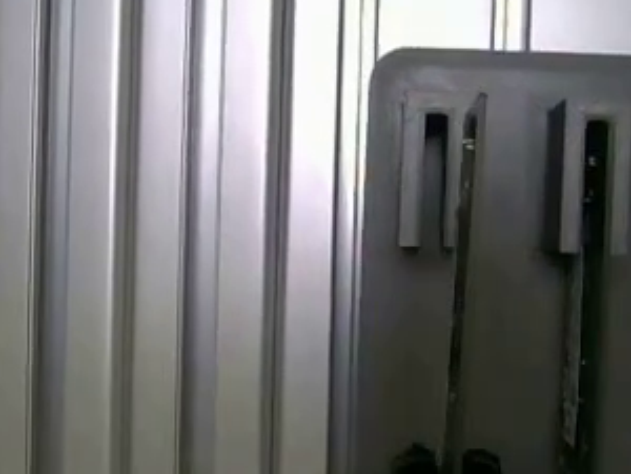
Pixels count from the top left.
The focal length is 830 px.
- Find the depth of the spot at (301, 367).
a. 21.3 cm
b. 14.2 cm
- a. 21.3 cm
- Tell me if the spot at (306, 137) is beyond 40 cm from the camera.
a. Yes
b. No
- b. No
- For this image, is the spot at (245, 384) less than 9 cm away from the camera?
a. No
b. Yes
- a. No
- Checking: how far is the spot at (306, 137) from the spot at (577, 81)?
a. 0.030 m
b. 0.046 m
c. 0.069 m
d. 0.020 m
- c. 0.069 m
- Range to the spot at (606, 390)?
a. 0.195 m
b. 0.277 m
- a. 0.195 m
